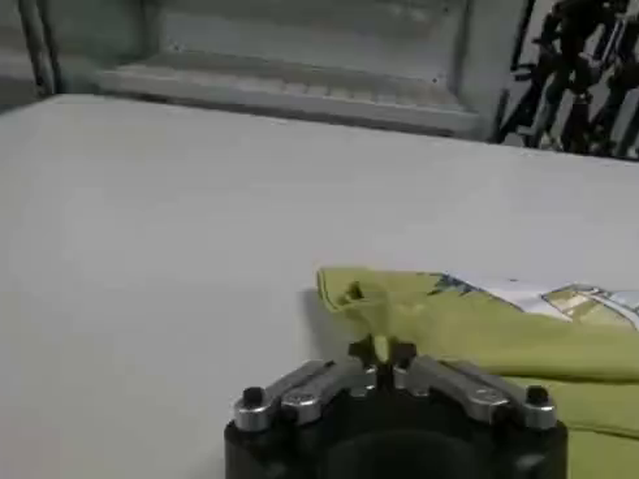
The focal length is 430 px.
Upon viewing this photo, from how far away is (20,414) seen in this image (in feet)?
0.610

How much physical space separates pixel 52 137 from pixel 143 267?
27.6 centimetres

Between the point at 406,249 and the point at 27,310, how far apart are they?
0.241 meters

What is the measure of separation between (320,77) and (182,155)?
0.849m

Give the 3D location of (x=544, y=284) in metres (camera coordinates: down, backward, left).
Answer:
(0.031, -0.280, -0.154)

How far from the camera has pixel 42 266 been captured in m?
0.275

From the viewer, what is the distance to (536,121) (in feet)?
3.684

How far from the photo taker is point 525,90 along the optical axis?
1187 mm

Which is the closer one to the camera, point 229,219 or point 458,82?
point 229,219

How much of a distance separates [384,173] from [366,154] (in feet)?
0.193

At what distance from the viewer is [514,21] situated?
83.2cm

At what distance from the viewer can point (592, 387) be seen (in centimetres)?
20.3

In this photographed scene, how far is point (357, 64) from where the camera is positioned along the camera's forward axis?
1302mm

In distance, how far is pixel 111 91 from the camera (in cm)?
109.8

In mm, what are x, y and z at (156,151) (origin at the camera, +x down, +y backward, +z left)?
(-90, -458, 166)

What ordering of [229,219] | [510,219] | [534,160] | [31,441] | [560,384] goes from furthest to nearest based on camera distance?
[534,160], [510,219], [229,219], [560,384], [31,441]

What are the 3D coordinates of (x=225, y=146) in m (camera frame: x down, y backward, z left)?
(-0.103, -0.489, 0.103)

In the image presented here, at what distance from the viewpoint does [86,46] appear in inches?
39.92

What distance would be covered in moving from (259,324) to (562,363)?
162 mm

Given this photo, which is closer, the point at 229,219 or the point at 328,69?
the point at 229,219

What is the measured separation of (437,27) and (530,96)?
0.335 metres

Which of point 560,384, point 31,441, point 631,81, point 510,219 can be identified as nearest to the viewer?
point 31,441
